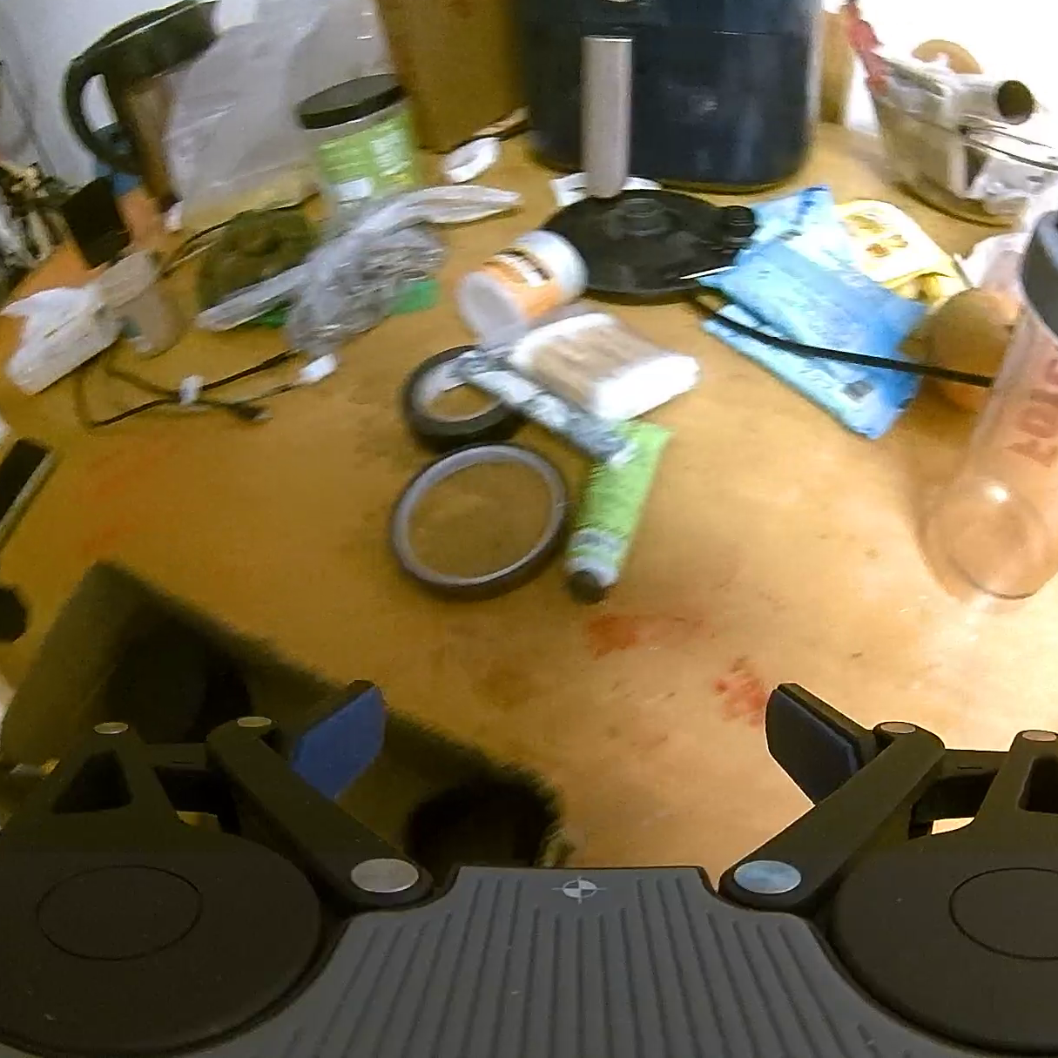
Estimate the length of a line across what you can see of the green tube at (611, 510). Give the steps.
Actual size: about 2.6 cm
Opposite edges: (583, 500), (639, 520)
Apparent size = sqrt((639 - 583)^2 + (520 - 500)^2) = 59 px
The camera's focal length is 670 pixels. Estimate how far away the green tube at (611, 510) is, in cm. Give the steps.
Distance from the camera = focal length * actual size / apparent size = 670 * 2.6 / 59 = 29.5 cm
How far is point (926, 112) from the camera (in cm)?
36.1
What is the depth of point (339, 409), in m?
0.37
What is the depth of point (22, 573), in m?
0.34
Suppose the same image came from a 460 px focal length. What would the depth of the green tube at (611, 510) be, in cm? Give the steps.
Distance from the camera = focal length * actual size / apparent size = 460 * 2.6 / 59 = 20.3 cm
